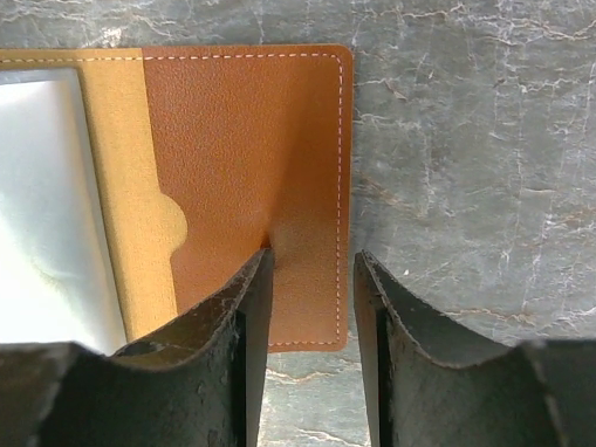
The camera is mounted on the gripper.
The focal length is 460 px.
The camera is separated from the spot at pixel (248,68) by 13.2 cm.
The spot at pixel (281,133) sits 13.9 cm from the camera.
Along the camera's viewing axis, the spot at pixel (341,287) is 15.9 cm out.
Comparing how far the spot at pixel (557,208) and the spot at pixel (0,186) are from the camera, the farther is the spot at pixel (557,208).
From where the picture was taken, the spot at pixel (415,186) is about 15.1 cm away.
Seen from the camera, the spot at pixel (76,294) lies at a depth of 14.4 cm.
